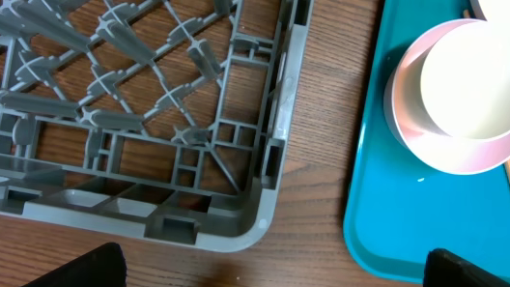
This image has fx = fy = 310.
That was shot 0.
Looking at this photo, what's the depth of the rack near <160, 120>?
roughly 28.1 centimeters
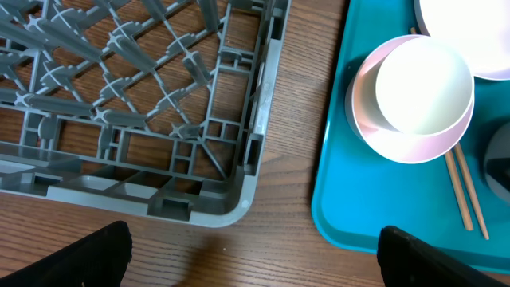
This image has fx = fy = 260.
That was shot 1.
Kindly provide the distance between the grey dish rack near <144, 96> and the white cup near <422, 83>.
roughly 25.6 centimeters
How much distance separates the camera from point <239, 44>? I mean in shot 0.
roughly 27.4 centimeters
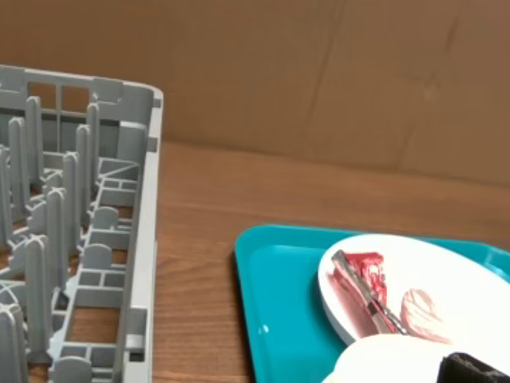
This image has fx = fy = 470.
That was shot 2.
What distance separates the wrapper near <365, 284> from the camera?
roughly 36.0 centimeters
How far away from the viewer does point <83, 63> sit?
roughly 55.4 centimeters
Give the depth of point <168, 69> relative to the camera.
roughly 56.8 centimeters
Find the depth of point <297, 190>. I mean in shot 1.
roughly 28.7 centimeters
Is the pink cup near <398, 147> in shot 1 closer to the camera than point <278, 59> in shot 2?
yes
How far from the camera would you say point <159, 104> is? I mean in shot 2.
roughly 42.2 centimeters
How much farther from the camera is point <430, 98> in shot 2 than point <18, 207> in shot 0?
43.4 centimeters
